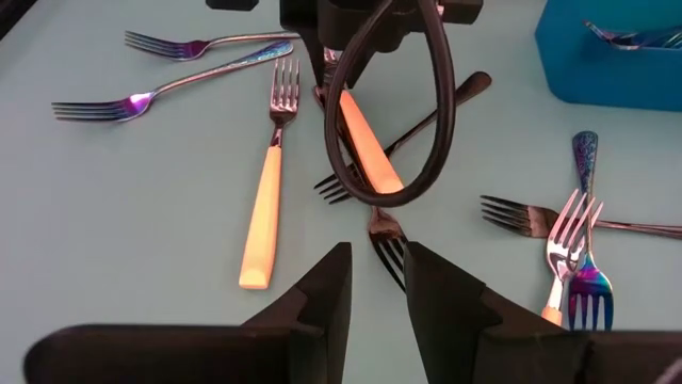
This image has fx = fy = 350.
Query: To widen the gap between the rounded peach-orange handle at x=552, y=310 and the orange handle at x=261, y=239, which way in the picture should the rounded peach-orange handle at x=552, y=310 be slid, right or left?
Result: right
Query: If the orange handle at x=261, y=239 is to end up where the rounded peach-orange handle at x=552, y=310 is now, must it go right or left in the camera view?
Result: right
